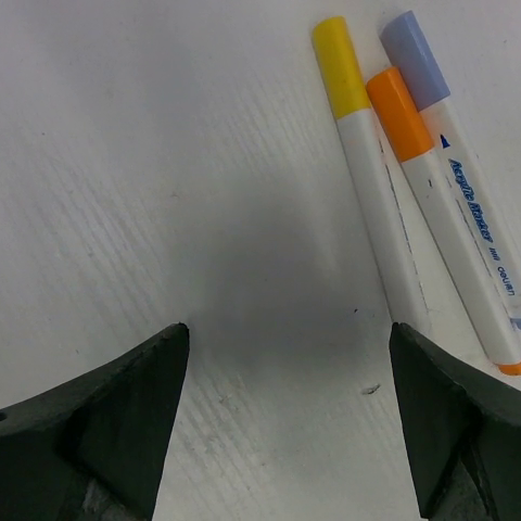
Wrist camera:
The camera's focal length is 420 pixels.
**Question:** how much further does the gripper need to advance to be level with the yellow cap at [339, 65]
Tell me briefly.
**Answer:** 0.060 m in the pointing direction.

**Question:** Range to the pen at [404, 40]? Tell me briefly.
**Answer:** Looks like 0.139 m.

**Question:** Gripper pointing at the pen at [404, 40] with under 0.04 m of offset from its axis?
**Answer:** no

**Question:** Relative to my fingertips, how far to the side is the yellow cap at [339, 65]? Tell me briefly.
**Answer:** 0.015 m to the right or so.

